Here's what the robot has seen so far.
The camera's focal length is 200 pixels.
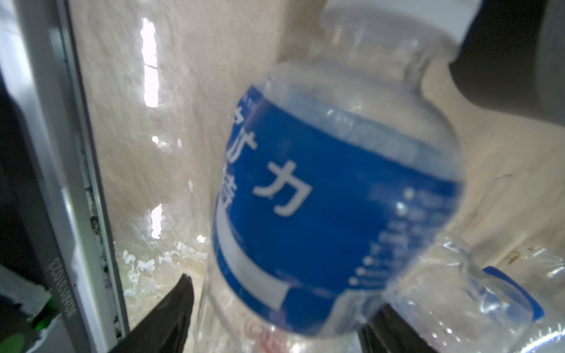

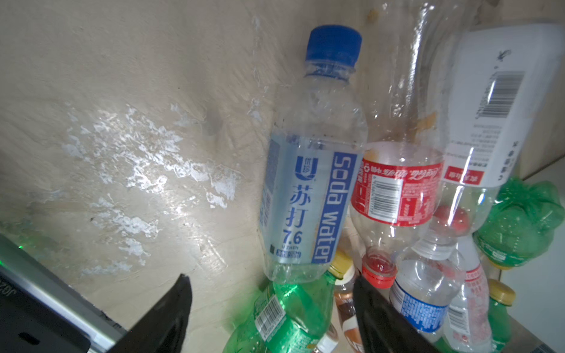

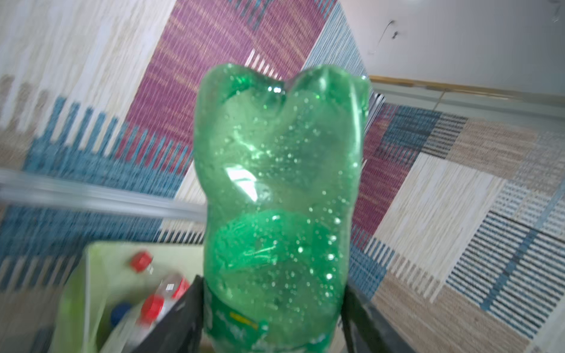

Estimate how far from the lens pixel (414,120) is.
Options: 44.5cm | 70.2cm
70.2cm

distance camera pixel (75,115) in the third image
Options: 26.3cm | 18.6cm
26.3cm

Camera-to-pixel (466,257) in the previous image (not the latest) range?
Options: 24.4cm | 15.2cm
24.4cm

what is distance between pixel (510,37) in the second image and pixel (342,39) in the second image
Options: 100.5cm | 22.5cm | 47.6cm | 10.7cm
10.7cm

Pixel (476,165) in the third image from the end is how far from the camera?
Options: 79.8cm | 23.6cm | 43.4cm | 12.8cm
12.8cm

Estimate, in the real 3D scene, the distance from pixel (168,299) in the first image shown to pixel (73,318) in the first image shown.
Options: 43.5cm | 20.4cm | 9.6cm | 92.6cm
9.6cm

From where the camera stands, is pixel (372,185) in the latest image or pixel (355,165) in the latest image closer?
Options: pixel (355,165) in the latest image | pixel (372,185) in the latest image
pixel (355,165) in the latest image

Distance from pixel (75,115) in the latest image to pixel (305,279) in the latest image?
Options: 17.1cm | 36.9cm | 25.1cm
36.9cm

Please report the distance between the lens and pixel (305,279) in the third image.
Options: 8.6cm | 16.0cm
8.6cm

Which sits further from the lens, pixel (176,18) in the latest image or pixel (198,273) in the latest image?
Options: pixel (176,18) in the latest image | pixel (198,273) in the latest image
pixel (198,273) in the latest image

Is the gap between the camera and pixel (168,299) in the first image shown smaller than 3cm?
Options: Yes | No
No

